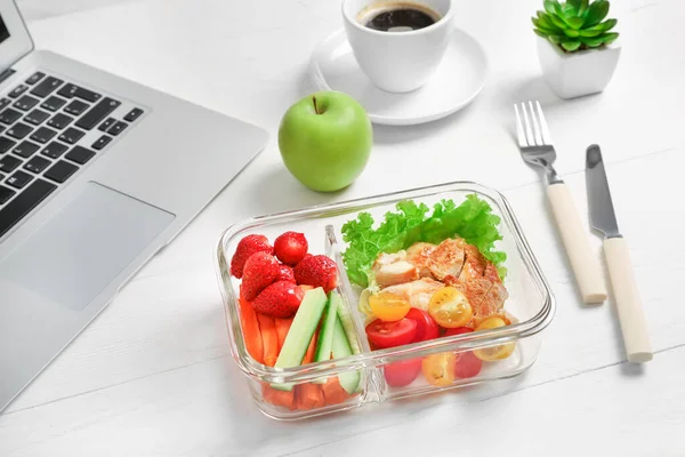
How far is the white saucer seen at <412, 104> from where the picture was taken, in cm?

Around 105 cm

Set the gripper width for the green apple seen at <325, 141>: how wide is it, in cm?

Around 7 cm

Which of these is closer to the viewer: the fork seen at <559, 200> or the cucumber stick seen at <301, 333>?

The cucumber stick

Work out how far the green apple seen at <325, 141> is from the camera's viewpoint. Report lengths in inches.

Around 37 in

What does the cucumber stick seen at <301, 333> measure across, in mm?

Around 16 mm

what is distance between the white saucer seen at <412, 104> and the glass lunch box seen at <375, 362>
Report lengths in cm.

Around 30 cm

